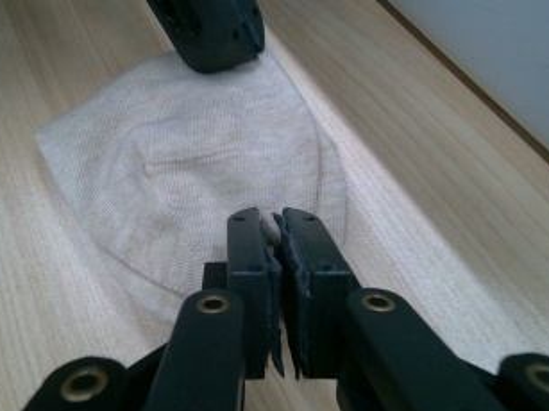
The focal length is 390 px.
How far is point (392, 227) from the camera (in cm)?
12.3
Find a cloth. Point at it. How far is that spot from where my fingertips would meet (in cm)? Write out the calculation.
Where the fingertips would meet: at (267, 236), depth ≈ 11.2 cm
Cloth: at (188, 147), depth ≈ 10.5 cm
Forward = object depth - fingertip depth = 10.5 - 11.2 = -0.7 cm
Right of the fingertips ≈ -2.2 cm
Down from the fingertips ≈ -2.5 cm
Total distance = sqrt(forward^2 + right^2 + down^2) = sqrt((-0.7)^2 + (-2.2)^2 + (-2.5)^2) = 3.4 cm
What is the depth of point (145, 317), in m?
0.118
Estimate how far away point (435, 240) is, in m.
0.120
